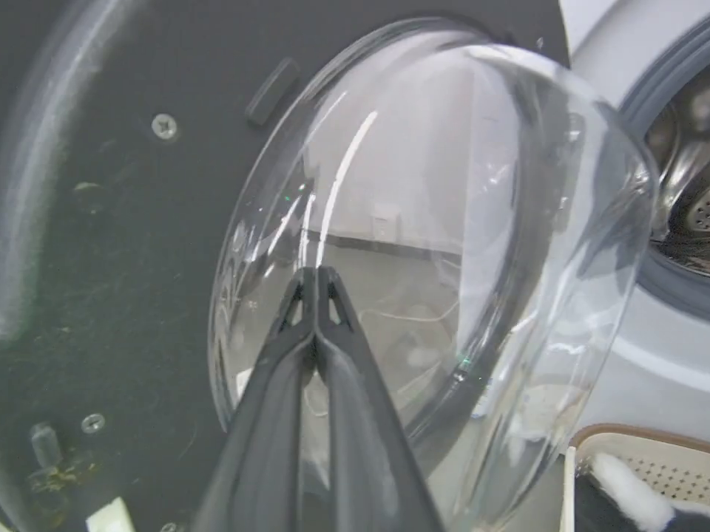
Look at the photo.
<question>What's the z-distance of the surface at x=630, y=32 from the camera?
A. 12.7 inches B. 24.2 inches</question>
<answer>A. 12.7 inches</answer>
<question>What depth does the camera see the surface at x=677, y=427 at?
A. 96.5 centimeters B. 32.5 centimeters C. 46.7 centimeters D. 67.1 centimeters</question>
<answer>C. 46.7 centimeters</answer>
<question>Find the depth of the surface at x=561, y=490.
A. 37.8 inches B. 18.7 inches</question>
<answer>B. 18.7 inches</answer>
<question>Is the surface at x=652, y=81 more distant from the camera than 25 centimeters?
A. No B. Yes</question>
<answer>B. Yes</answer>
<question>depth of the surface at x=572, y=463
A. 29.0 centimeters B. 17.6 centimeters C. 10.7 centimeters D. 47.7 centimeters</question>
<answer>D. 47.7 centimeters</answer>
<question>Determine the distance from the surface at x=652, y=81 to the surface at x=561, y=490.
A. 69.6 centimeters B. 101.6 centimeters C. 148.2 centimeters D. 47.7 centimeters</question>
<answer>D. 47.7 centimeters</answer>
